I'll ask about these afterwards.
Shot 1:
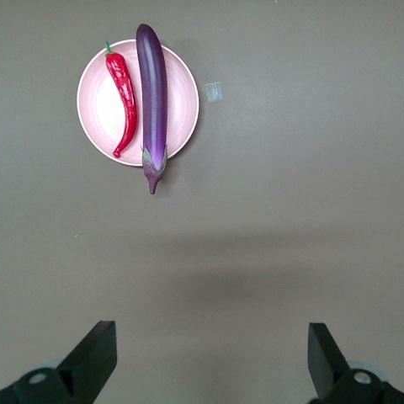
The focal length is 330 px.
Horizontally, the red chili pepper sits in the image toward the left.
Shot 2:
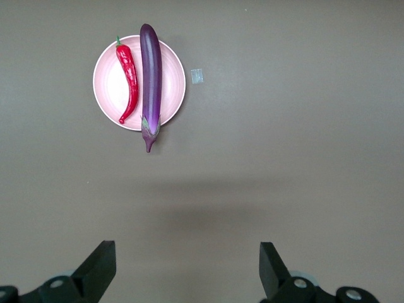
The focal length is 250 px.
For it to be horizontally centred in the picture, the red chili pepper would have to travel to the right.
